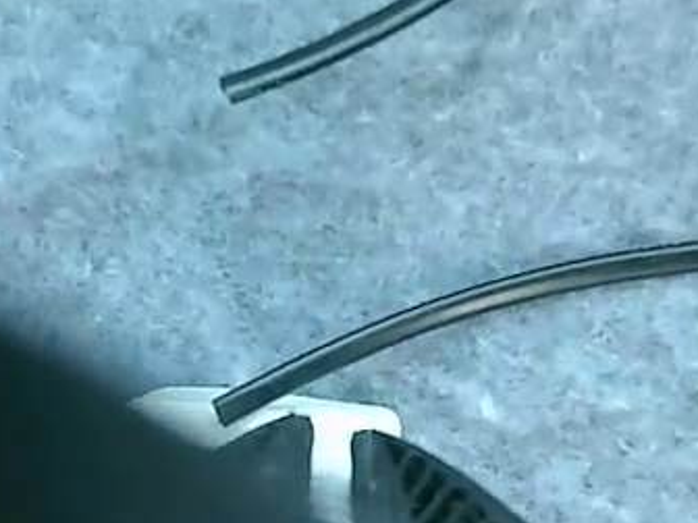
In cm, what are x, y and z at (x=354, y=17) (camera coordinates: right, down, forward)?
(0.1, -4.4, 16.9)

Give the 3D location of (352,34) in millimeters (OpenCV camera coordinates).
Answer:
(1, -40, 168)

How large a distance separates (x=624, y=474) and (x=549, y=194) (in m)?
0.051

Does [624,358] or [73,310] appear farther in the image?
[73,310]

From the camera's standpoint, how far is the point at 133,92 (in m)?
0.182

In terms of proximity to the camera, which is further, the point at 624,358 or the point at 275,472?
the point at 624,358

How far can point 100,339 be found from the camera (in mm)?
187

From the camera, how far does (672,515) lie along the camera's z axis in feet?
0.524

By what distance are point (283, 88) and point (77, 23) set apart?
4.3 centimetres

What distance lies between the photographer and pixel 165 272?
182mm

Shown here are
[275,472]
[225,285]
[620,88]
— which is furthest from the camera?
[225,285]

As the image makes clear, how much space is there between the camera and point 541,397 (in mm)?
164

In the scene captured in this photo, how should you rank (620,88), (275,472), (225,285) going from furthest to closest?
(225,285)
(620,88)
(275,472)

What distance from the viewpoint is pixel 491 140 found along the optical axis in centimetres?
16.4

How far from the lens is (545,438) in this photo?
0.540 feet

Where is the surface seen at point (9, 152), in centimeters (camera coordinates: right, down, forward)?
(-6.6, -2.1, 18.9)

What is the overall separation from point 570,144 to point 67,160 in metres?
0.096

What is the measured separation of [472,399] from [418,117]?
0.052 m

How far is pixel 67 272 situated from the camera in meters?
0.188

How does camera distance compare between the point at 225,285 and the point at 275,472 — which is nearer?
the point at 275,472

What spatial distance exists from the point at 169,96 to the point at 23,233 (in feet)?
0.134

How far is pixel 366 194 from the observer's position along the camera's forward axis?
0.561ft
